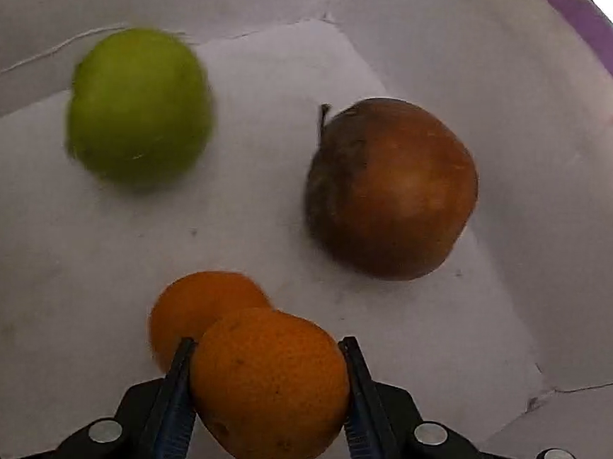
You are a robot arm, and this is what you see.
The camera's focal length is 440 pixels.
**How wide does the brown round fruit at (x=392, y=181) measure?
[A] 98 millimeters [B] 58 millimeters [C] 165 millimeters**
[B] 58 millimeters

